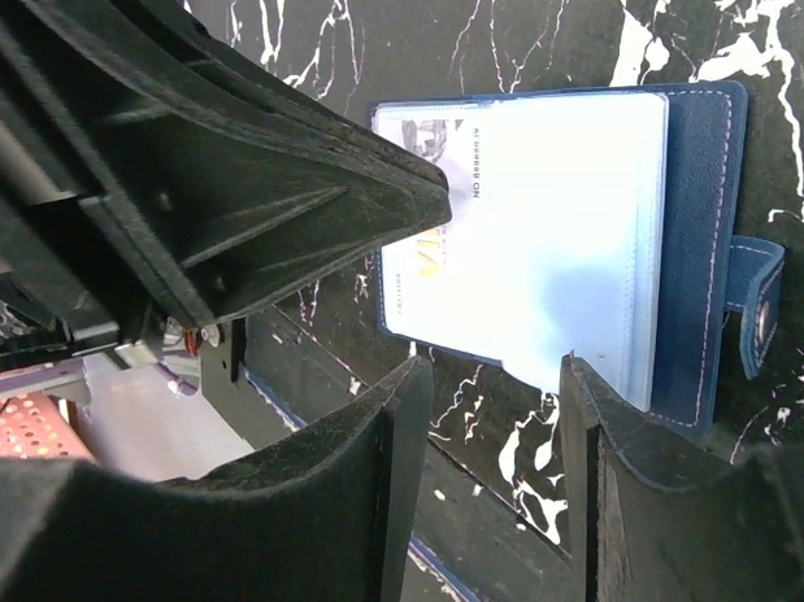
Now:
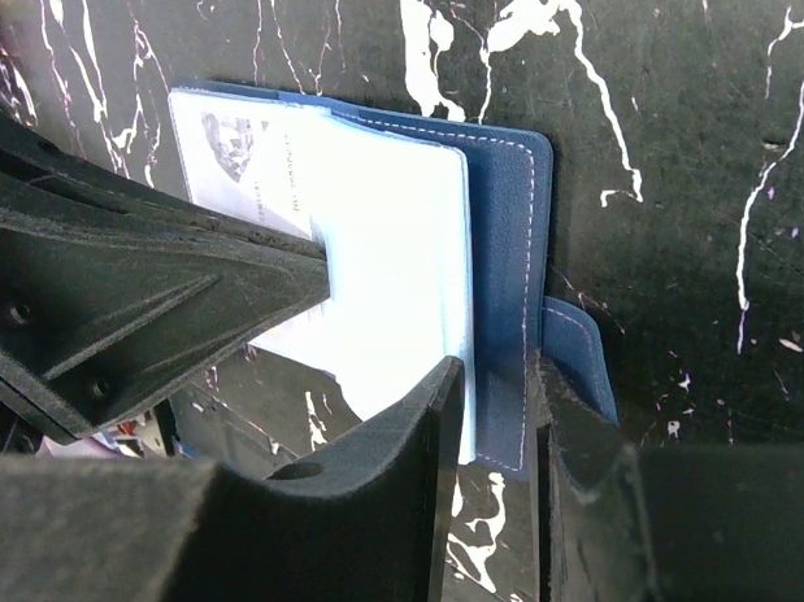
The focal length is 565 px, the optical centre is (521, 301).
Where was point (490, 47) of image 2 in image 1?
[700, 76]
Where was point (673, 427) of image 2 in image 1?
[783, 413]
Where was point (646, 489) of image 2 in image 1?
on the gripper
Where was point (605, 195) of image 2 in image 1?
[774, 212]
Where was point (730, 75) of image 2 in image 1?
out of view
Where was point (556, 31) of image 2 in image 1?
[766, 75]
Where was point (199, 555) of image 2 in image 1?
on the gripper
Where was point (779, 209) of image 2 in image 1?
out of view
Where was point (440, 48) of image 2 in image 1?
[652, 68]
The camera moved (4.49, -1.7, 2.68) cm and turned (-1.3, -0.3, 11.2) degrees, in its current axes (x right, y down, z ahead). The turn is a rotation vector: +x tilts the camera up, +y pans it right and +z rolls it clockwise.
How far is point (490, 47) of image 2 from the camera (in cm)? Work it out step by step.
In image 1: (700, 76)
Lens distortion: small
Corrected for the turn = (700, 76) rotated by (1.3, 0.3, -11.2) degrees = (656, 29)
Shift in x = 656 - 490 = 166 px
Pixels from centre = 656 - 521 = 135 px
Depth = (focal length · move right - pixels from centre · move ahead) / shift = (565 · 4.49 - 135 · 2.68) / 166 = (2536.85 - 361.8) / 166 = 2175.05 / 166 = 13.1 cm
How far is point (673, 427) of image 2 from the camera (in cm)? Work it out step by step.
In image 1: (783, 413)
Lens distortion: small
Corrected for the turn = (783, 413) rotated by (1.3, 0.3, -11.2) degrees = (801, 347)
Shift in x = 801 - 673 = 128 px
Pixels from centre = 801 - 521 = 280 px
Depth = (focal length · move right - pixels from centre · move ahead) / shift = (565 · 4.49 - 280 · 2.68) / 128 = (2536.85 - 750.4) / 128 = 1786.45 / 128 = 14.0 cm
